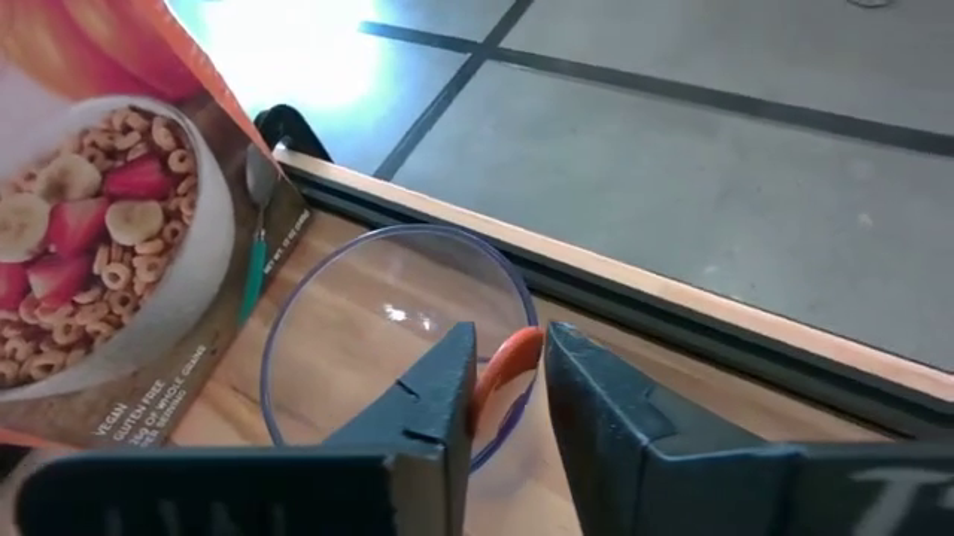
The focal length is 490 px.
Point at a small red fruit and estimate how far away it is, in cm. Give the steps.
Pixel: (137, 180)
Opposite edges: (139, 158), (139, 198)
Size in pixels = 198 − 158 = 40 px
Physical size ≈ 2.1 cm
Distance from the camera = focal length × physical size / size in pixels = 490 × 2.1 / 40 = 25.7 cm
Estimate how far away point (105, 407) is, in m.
0.267
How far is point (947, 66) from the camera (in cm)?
130.6
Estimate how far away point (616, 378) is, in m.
0.076
